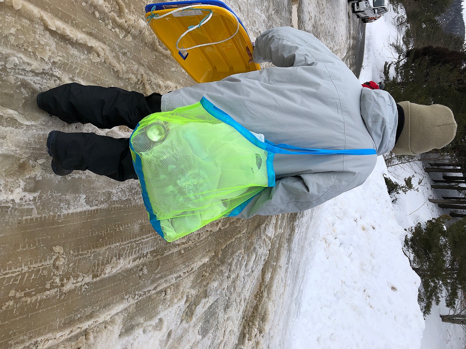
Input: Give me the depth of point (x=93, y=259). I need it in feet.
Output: About 4.8 ft.
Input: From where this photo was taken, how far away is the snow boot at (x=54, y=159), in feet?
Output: About 4.2 ft.
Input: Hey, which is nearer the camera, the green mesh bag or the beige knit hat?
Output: The green mesh bag.
